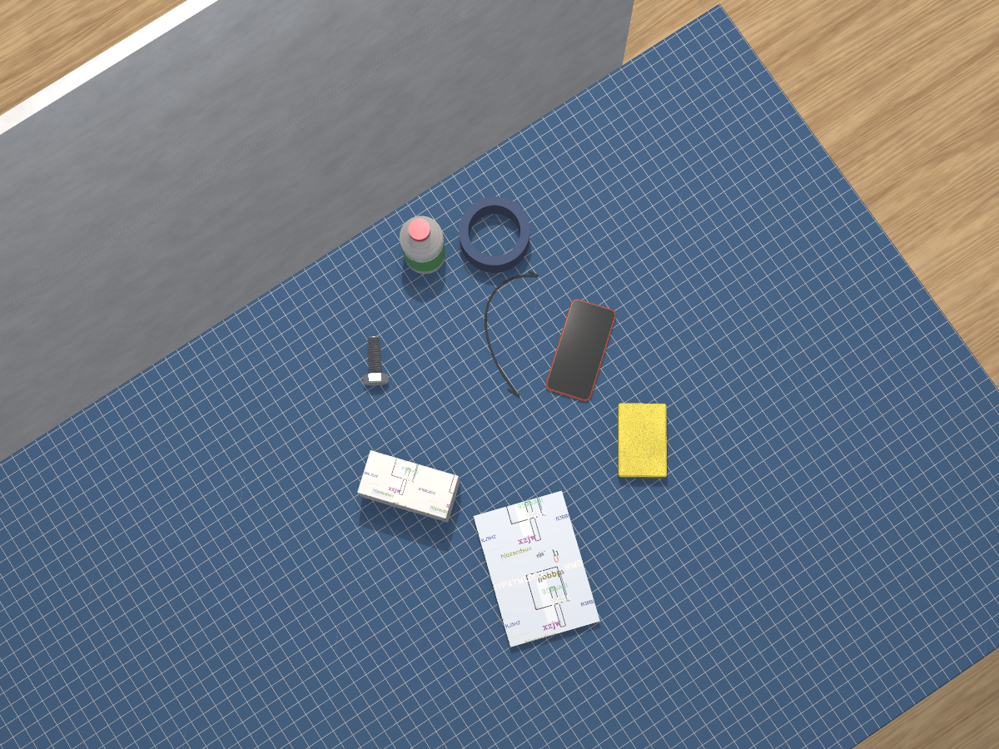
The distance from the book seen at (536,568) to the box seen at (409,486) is 0.7 ft.
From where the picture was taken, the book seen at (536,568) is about 7.4 ft away.
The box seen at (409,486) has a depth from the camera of 7.3 ft.
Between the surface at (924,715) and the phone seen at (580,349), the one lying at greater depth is the surface at (924,715).
